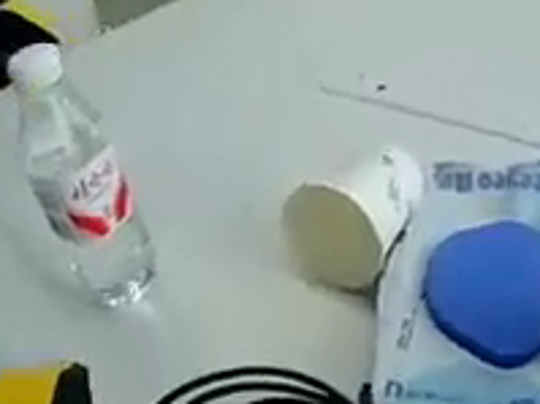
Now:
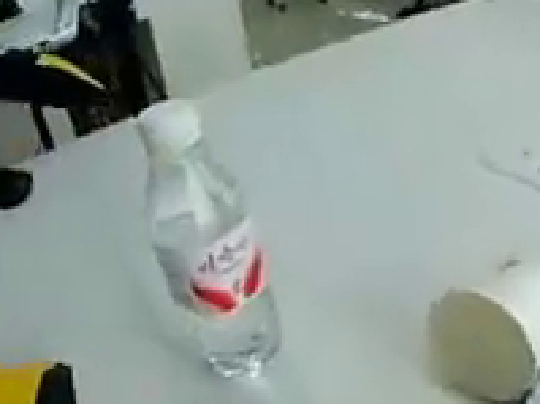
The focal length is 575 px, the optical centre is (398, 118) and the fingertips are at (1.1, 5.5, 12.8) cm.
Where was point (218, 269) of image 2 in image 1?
[89, 195]
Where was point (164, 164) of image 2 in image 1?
[33, 103]
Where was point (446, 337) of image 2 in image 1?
[299, 235]
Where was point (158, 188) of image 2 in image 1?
[29, 130]
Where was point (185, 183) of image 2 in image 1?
[53, 120]
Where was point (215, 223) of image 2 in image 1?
[82, 153]
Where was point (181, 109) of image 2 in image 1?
[43, 47]
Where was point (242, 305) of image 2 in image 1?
[115, 229]
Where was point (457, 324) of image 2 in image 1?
[307, 220]
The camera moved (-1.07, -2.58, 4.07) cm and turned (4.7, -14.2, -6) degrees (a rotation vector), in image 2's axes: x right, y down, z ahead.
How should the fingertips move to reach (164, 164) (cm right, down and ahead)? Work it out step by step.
Same point in image 1: (33, 103)
Lens distortion: too large to triangulate
Depth ≈ 27.1 cm
Right of the camera ≈ -11.8 cm
Down from the camera ≈ 2.3 cm
From the fingertips = (right, down, depth) - fingertips = (-11.8, 2.3, 27.1) - (1.1, 5.5, 12.8) = (-12.9, -3.2, 14.3) cm
Between the fingers? no
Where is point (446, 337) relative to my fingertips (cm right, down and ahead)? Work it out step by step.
Same point in image 1: (299, 235)
Lens distortion: too large to triangulate
Depth ≈ 31.5 cm
Right of the camera ≈ 2.7 cm
Down from the camera ≈ 12.7 cm
From the fingertips = (right, down, depth) - fingertips = (2.7, 12.7, 31.5) - (1.1, 5.5, 12.8) = (1.6, 7.2, 18.7) cm
Between the fingers? no
